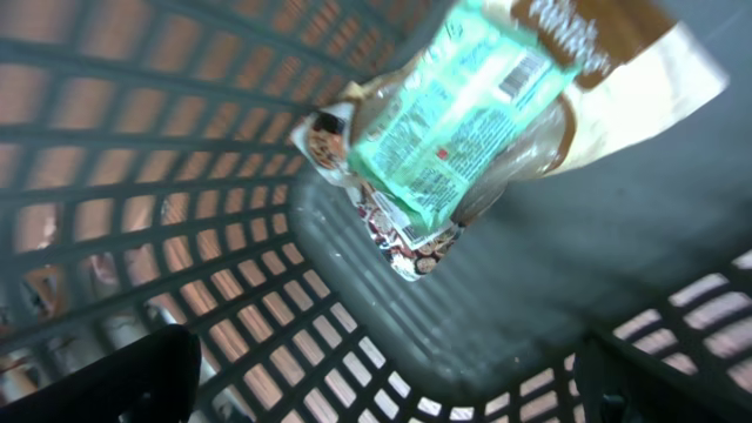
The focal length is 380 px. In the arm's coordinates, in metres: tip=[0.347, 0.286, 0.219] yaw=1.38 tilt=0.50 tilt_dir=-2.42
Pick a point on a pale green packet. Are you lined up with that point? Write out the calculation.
Pale green packet: pixel (484, 82)
Where the gripper would land: (484, 220)
Offset right in the image ≈ 0.003 m
Offset up in the image ≈ 0.087 m
Image right, in the arm's axes = (cos(yaw), sin(yaw)) = (cos(1.38), sin(1.38)) = (0.190, 0.982)
Image up, in the arm's axes = (-sin(yaw), cos(yaw)) = (-0.982, 0.190)
Move = offset right × image right + offset up × image up = 0.003 × (0.190, 0.982) + 0.087 × (-0.982, 0.190) = (-0.085, 0.019) m
Goal = tip + move = (0.347, 0.286) + (-0.085, 0.019) = (0.262, 0.305) m
Distance to move = √((-0.085)² + 0.019²) = 0.087 m
Lined up (within 0.02 m)? 0.087 ≥ 0.02, so no
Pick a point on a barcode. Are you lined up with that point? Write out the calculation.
Barcode: pixel (531, 65)
Where the gripper would land: (484, 220)
Offset right in the image ≈ 0.027 m
Offset up in the image ≈ 0.095 m
Image right, in the arm's axes = (cos(yaw), sin(yaw)) = (cos(1.38), sin(1.38)) = (0.190, 0.982)
Image up, in the arm's axes = (-sin(yaw), cos(yaw)) = (-0.982, 0.190)
Move = offset right × image right + offset up × image up = 0.027 × (0.190, 0.982) + 0.095 × (-0.982, 0.190) = (-0.088, 0.045) m
Goal = tip + move = (0.347, 0.286) + (-0.088, 0.045) = (0.259, 0.331) m
Distance to move = √((-0.088)² + 0.045²) = 0.099 m
Lined up (within 0.02 m)? 0.099 ≥ 0.02, so no
